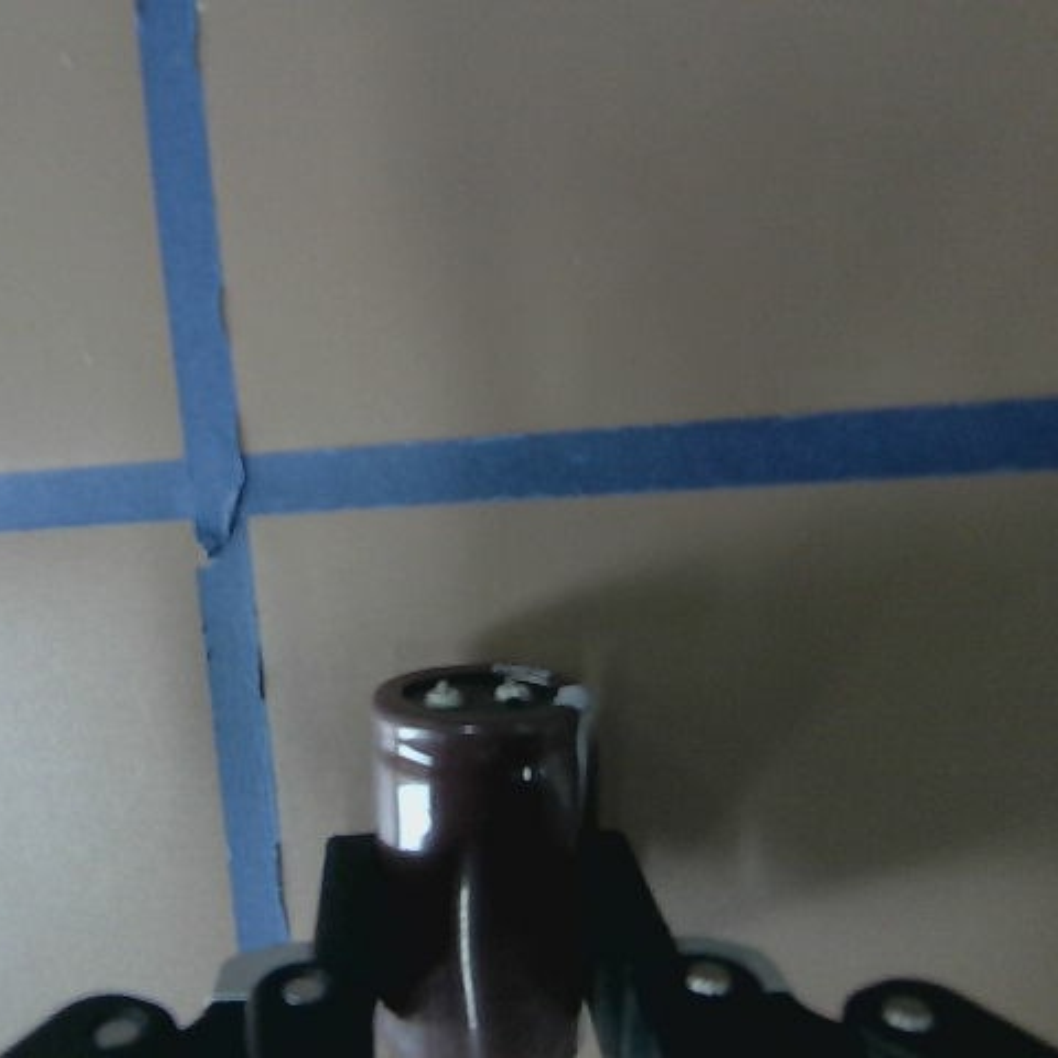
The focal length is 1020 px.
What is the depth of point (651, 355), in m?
0.146
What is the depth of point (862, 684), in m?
0.145
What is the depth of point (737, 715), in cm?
15.0
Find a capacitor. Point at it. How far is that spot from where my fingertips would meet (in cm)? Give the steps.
Where the fingertips would meet: pixel (472, 898), depth ≈ 16.0 cm
Capacitor: pixel (483, 750), depth ≈ 13.2 cm
Forward = object depth − fingertip depth = 13.2 − 16.0 = -2.8 cm
Right of the fingertips ≈ -0.1 cm
Down from the fingertips ≈ -3.0 cm
Distance = √(forward² + right² + down²) = √((-2.8)² + (-0.1)² + (-3.0)²) = 4.1 cm
